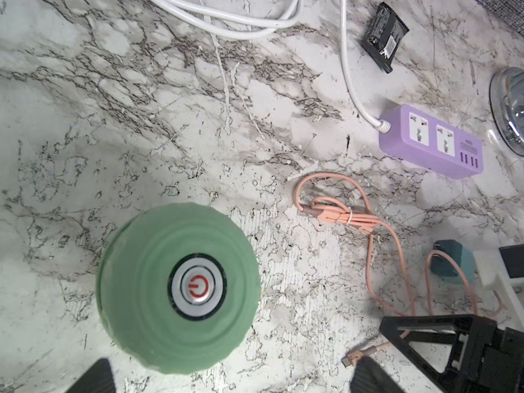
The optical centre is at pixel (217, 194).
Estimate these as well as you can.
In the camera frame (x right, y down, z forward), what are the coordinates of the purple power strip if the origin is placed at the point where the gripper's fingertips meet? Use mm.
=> (229, -119, 260)
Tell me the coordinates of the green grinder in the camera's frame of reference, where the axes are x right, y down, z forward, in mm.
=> (-22, 31, 130)
